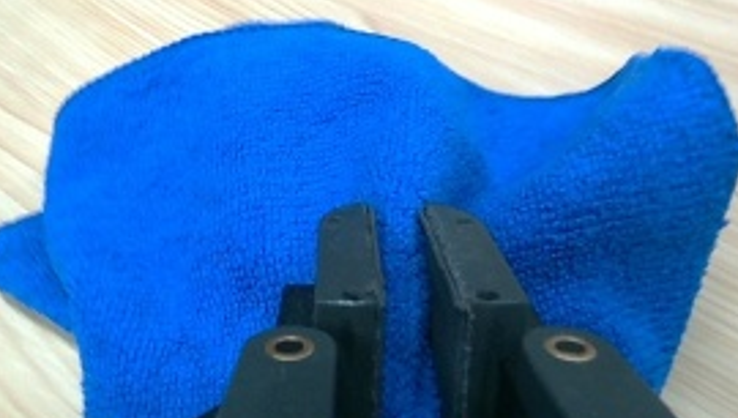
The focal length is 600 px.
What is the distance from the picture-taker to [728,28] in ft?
0.64

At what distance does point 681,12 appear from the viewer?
20.1 centimetres

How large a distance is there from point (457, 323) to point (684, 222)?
0.167ft

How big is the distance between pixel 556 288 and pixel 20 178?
162mm

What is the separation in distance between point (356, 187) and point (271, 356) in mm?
55

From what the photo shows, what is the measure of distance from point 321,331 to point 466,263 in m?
0.02

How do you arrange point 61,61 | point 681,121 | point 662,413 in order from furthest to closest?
point 61,61 > point 681,121 > point 662,413

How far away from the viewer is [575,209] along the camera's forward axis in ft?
0.33

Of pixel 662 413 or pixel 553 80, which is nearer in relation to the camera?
pixel 662 413

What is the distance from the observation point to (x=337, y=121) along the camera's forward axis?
13.2cm

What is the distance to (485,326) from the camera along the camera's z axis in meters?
0.07

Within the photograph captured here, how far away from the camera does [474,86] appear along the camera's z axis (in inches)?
6.94

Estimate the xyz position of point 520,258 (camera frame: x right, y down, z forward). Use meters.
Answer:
(0.025, 0.008, 0.101)

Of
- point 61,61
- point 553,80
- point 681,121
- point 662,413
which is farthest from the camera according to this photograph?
point 61,61

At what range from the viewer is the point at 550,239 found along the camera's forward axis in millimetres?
101

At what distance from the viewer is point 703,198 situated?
10.2cm

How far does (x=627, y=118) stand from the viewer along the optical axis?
4.26 inches

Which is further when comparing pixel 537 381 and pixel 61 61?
pixel 61 61

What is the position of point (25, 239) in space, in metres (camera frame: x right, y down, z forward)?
(-0.093, 0.008, 0.156)

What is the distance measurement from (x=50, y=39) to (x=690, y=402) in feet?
0.76

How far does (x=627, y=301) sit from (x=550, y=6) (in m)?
0.14

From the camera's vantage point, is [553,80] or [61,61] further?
[61,61]

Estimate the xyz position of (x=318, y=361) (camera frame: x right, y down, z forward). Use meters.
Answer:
(-0.006, 0.017, 0.066)
